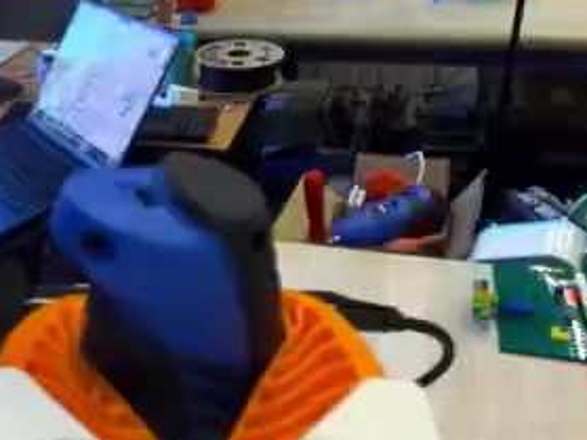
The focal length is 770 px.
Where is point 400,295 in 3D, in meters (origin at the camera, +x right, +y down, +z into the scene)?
(0.107, 0.079, 0.816)

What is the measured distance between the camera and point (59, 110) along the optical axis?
1.182 m

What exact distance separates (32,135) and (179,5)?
1.129 meters

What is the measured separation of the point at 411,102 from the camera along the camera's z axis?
107.89 inches

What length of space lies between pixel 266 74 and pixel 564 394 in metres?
1.071

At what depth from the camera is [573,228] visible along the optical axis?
929mm

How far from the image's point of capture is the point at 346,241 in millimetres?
1027

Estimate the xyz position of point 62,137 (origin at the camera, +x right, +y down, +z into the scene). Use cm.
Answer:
(-35.8, -12.8, 116.2)

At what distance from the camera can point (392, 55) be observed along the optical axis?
79.88 inches

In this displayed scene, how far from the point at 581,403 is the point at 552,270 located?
0.644 feet

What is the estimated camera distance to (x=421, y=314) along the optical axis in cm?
78.9

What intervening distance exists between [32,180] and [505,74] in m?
1.104

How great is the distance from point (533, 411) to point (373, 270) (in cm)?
23.6

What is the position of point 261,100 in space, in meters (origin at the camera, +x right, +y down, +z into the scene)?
(-0.068, -0.247, 1.606)

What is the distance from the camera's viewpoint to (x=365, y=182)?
1160 millimetres

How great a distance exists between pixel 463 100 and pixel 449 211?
1630mm

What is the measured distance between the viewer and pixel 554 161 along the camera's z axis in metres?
2.093

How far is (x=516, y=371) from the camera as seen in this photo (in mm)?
721
